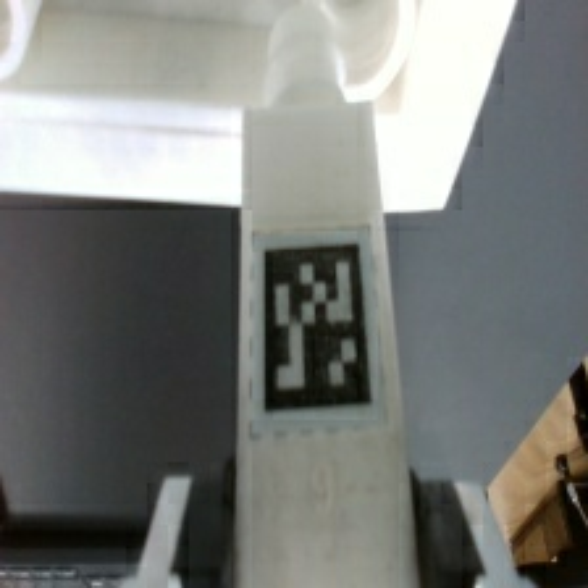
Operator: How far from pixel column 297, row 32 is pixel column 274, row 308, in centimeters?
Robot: roughly 4.6 cm
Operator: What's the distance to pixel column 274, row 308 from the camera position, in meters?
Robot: Around 0.081 m.
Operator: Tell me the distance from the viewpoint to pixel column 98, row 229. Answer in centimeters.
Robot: Roughly 21.4 cm from the viewpoint.
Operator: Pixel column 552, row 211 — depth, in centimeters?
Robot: About 21.8 cm from the camera.
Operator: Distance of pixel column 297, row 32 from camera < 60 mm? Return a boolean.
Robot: false
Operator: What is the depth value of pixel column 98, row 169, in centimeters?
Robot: About 15.1 cm.
